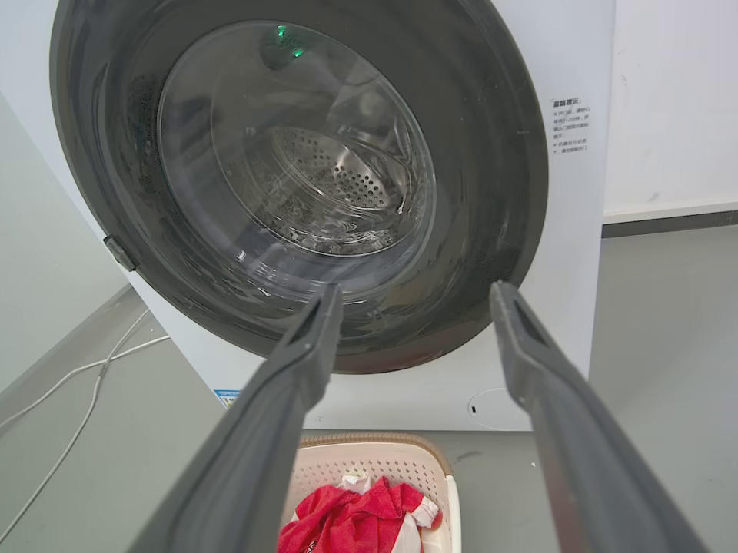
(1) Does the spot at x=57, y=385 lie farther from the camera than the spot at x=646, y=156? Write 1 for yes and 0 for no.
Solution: 1
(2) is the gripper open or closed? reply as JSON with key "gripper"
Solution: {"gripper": "open"}
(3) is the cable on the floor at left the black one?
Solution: The cable on the floor at left is white, not black.
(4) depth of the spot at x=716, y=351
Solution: 619 millimeters
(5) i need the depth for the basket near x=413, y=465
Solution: 534 millimeters
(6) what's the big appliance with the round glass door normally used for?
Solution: washing clothes
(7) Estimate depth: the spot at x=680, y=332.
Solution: 674 millimeters
